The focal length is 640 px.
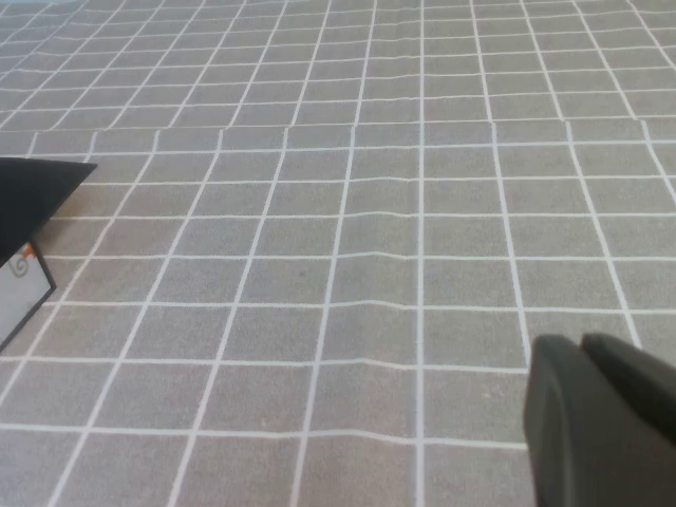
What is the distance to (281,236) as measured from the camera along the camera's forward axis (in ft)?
1.260

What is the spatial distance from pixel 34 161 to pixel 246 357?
8.40 inches

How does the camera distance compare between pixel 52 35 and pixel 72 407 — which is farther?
pixel 52 35

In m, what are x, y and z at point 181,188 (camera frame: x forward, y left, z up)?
(0.435, 0.105, 0.053)

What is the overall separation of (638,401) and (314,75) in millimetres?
515

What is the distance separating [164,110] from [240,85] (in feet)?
0.234

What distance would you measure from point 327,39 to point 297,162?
0.766ft

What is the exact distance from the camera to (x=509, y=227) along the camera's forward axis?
37.4 centimetres

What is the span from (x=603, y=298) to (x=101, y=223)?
299 millimetres

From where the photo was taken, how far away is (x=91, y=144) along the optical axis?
1.626ft

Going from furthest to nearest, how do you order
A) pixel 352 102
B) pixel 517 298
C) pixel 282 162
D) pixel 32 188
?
pixel 352 102 → pixel 282 162 → pixel 32 188 → pixel 517 298

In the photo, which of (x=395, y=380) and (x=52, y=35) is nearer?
(x=395, y=380)

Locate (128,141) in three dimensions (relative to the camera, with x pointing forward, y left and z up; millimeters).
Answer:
(495, 159, 97)

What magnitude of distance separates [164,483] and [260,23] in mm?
545

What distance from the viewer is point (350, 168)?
43.9cm

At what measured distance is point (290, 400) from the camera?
286 millimetres

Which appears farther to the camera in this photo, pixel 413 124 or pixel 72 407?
pixel 413 124

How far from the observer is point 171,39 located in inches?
26.25

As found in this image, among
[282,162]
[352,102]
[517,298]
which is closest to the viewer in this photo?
[517,298]

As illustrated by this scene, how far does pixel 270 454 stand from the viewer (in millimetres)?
265

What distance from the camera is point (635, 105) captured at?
0.477 meters

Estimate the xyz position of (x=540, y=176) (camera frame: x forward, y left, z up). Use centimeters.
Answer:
(41.2, -13.1, 5.8)

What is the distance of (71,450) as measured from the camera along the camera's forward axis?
275mm
